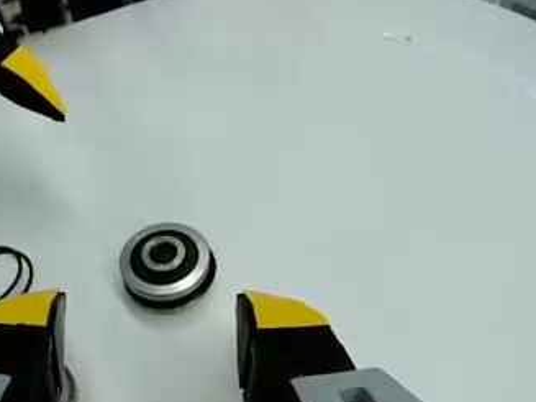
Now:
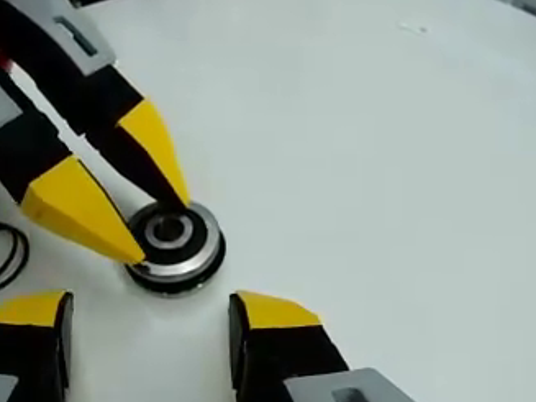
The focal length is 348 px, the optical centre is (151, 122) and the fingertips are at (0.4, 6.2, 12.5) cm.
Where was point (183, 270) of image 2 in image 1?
[177, 289]
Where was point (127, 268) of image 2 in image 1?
[125, 287]
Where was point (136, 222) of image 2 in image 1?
[133, 245]
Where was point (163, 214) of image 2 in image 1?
[157, 237]
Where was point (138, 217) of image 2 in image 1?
[134, 241]
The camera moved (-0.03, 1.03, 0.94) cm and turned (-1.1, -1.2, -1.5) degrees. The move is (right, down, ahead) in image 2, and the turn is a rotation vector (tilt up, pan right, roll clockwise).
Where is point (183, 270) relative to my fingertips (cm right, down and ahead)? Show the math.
Match in image 1: (177, 289)
Lens distortion: too large to triangulate
Depth by eye ~ 12.1 cm
Right of the camera ~ 1.2 cm
Down from the camera ~ 5.5 cm
Offset = (right, down, depth) - fingertips = (1.2, 5.5, 12.1) - (0.4, 6.2, 12.5) = (0.8, -0.7, -0.4) cm
Would the fingertips close on that exact spot? yes
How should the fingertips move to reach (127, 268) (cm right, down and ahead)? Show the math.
Match in image 1: (125, 287)
Lens distortion: too large to triangulate
Depth by eye ~ 13.5 cm
Right of the camera ~ -1.0 cm
Down from the camera ~ 6.0 cm
Offset = (right, down, depth) - fingertips = (-1.0, 6.0, 13.5) - (0.4, 6.2, 12.5) = (-1.4, -0.2, 1.0) cm
Would the fingertips close on that exact spot? maybe
